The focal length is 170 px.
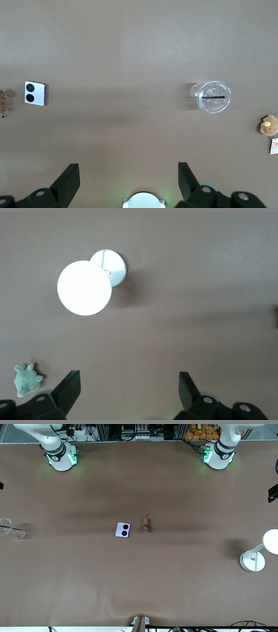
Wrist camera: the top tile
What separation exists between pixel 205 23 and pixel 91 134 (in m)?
0.588

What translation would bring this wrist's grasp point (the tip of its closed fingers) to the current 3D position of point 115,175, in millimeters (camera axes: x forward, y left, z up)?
(555, 93, -246)

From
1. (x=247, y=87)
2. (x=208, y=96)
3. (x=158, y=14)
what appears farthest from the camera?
(x=247, y=87)

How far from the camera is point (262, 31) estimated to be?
571 millimetres

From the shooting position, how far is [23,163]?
0.722 meters

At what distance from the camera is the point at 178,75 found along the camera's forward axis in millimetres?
615

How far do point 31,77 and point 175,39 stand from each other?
1.814 ft

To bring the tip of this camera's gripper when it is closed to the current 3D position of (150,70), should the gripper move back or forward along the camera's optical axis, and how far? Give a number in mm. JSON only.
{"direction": "forward", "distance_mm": 450}

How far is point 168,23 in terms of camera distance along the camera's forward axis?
57.7 centimetres

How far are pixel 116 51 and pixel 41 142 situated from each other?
489mm

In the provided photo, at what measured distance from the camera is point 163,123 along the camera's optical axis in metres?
0.658

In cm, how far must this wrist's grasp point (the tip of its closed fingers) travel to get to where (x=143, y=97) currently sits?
48.3

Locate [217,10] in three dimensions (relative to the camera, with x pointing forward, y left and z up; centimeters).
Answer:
(56.2, -26.3, 31.9)

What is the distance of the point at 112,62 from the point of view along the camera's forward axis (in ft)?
2.009

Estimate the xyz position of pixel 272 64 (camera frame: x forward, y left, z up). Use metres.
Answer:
(0.594, -0.471, 0.143)

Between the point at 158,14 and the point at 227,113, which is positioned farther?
the point at 227,113

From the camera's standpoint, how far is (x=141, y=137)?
67.5 cm

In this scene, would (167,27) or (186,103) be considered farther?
(186,103)

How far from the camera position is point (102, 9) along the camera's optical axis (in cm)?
57.4

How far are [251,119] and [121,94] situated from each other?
0.509m

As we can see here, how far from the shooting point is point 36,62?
2.038 feet

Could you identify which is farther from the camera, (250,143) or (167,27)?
(250,143)

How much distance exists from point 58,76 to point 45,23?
0.617 feet

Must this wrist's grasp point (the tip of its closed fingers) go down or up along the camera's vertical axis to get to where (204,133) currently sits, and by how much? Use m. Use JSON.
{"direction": "down", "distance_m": 0.055}

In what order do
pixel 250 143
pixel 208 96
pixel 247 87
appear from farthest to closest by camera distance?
pixel 250 143 → pixel 247 87 → pixel 208 96

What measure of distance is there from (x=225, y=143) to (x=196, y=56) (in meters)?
0.365

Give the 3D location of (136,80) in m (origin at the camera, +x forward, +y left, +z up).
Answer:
(0.624, 0.014, 0.090)
